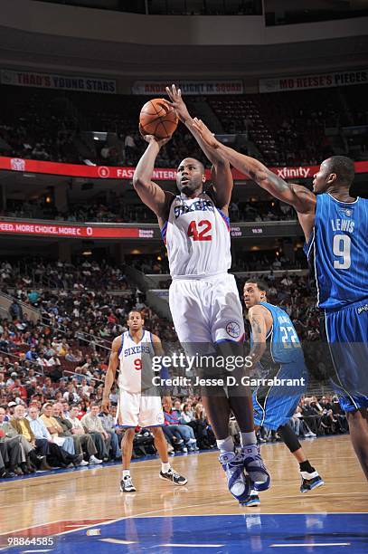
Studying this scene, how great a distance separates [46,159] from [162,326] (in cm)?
858

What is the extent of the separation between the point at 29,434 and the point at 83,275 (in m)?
17.9

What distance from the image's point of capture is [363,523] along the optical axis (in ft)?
16.7

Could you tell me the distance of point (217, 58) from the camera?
36000mm

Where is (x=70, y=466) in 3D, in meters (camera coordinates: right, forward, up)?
(-1.97, 12.93, -3.31)

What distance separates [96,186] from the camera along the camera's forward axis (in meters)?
32.9

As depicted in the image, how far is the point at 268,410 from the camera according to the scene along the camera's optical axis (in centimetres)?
761

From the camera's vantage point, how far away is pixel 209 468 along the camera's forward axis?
436 inches

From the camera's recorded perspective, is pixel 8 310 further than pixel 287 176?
No

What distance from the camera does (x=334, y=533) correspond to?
481 centimetres

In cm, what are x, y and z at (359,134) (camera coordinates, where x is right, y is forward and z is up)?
(850, 3588, 690)

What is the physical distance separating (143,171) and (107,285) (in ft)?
79.9

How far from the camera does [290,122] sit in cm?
3709

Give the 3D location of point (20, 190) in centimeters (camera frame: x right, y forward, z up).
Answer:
(-735, 3325, 388)

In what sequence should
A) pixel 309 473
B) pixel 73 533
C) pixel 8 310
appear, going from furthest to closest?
pixel 8 310, pixel 309 473, pixel 73 533

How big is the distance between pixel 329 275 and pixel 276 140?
32068 mm

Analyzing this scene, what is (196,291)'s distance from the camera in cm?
540

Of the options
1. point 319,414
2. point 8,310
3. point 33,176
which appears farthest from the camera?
point 33,176

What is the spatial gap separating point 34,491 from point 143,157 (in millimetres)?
5223

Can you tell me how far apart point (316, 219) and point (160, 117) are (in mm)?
1669

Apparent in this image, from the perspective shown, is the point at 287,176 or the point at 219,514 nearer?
the point at 219,514

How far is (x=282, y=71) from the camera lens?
3794 centimetres

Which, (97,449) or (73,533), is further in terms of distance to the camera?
(97,449)
